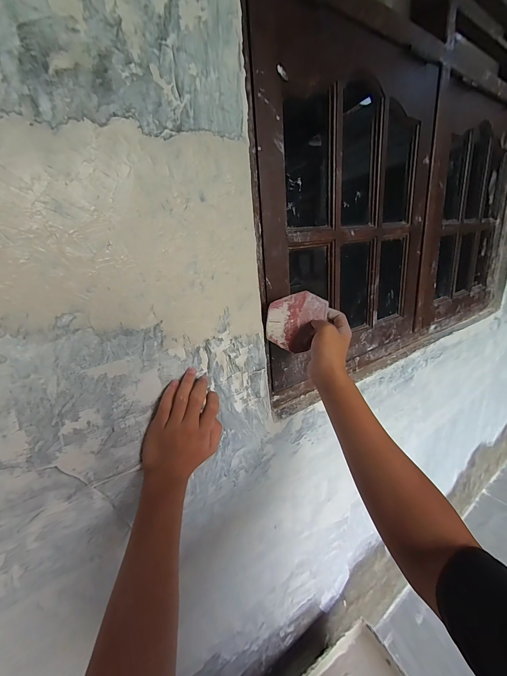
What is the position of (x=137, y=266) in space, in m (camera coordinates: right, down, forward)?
(-0.133, -0.082, 0.318)

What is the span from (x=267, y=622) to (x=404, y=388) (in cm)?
65.1

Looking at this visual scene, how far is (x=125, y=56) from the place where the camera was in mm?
268

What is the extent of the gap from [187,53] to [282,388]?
488 mm

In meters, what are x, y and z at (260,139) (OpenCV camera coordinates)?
(0.010, -0.288, 0.403)

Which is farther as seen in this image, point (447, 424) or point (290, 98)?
point (447, 424)

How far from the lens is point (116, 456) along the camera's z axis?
1.152ft

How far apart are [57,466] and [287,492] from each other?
1.396ft

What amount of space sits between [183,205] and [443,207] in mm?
742

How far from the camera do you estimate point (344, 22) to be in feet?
1.407

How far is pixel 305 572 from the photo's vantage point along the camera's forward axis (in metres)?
0.678

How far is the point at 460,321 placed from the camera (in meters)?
0.922

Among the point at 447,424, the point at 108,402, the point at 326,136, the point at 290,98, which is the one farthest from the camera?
the point at 447,424

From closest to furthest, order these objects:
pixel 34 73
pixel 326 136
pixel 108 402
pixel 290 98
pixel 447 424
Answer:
pixel 34 73
pixel 108 402
pixel 290 98
pixel 326 136
pixel 447 424

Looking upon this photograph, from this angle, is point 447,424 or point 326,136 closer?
point 326,136

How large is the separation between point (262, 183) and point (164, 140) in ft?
0.536

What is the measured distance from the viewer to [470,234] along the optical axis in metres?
0.849

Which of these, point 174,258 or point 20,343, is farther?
point 174,258

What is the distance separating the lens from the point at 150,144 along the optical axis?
0.973 feet

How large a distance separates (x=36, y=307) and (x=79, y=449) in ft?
0.556

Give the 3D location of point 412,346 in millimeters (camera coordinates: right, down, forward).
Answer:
(446, 23, 775)

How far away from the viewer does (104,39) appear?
25.7 cm

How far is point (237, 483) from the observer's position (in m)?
0.476
